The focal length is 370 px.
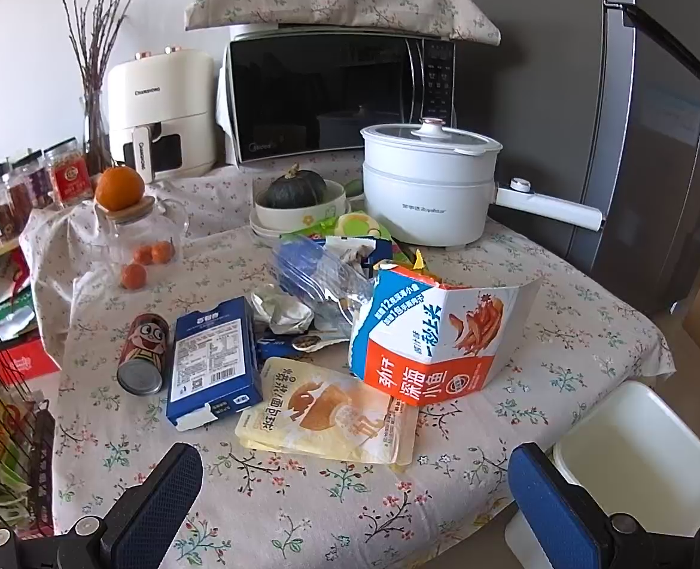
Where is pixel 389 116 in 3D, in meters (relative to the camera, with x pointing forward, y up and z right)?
(0.712, 0.356, 0.079)

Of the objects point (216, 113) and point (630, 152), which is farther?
point (216, 113)

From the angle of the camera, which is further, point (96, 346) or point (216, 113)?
point (216, 113)

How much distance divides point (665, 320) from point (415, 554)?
122.3 cm

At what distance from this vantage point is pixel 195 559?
7.66 inches

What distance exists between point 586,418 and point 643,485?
0.24 meters

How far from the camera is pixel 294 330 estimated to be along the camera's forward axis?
0.40 metres

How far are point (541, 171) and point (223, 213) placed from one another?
0.70 meters

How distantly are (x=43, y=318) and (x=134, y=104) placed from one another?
504mm

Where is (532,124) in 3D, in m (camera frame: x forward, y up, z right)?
(0.715, 0.383, 0.408)

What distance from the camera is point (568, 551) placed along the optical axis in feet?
0.18

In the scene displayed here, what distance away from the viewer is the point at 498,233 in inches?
26.13

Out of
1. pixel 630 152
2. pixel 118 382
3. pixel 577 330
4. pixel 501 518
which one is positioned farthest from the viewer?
pixel 630 152

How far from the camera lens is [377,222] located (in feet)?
1.80

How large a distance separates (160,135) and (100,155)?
0.24 metres

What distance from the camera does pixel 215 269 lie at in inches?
21.93

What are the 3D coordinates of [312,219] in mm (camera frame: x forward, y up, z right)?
(560, 100, -58)

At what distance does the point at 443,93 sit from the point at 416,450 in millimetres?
704

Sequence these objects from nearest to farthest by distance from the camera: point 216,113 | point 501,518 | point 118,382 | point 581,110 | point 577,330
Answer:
point 118,382
point 577,330
point 501,518
point 581,110
point 216,113

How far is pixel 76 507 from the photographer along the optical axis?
0.21 meters

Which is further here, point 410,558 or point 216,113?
point 216,113

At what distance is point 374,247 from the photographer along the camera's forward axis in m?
0.46

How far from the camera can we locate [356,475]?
0.872 feet
